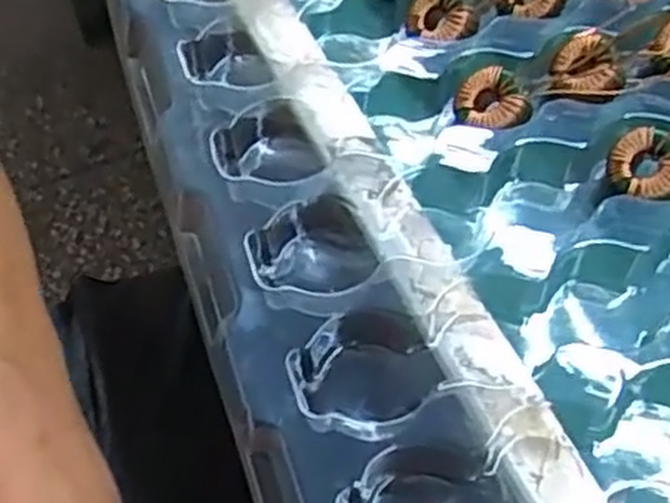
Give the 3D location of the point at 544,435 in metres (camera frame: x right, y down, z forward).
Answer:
(0.053, 0.047, 0.220)

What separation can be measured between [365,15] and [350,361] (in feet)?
0.408

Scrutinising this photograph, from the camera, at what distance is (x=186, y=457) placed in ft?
1.318

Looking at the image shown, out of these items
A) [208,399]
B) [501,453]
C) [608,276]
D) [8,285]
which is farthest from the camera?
[208,399]

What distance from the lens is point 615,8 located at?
0.286 meters

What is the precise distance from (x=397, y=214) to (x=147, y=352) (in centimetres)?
19.6

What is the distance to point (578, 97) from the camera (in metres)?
0.265

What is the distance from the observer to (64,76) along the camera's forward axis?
1.235 m

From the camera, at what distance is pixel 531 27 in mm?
281

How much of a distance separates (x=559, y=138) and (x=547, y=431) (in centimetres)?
8.5

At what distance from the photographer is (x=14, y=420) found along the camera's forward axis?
244 millimetres

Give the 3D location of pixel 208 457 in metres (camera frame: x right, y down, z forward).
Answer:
(-0.058, 0.095, 0.399)

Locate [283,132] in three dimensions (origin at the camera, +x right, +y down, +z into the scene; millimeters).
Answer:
(-16, -36, 270)

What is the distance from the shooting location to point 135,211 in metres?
1.154

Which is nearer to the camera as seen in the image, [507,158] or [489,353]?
[489,353]

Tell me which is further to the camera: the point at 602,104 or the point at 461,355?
the point at 602,104

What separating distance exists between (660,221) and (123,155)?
1.050 m

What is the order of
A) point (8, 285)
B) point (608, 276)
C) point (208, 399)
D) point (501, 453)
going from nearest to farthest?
1. point (501, 453)
2. point (608, 276)
3. point (8, 285)
4. point (208, 399)

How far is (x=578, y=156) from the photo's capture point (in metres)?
0.257

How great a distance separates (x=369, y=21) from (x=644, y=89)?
9.0cm

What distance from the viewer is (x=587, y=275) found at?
24.2cm

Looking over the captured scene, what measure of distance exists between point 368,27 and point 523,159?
74 mm

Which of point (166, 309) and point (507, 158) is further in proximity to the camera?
point (166, 309)
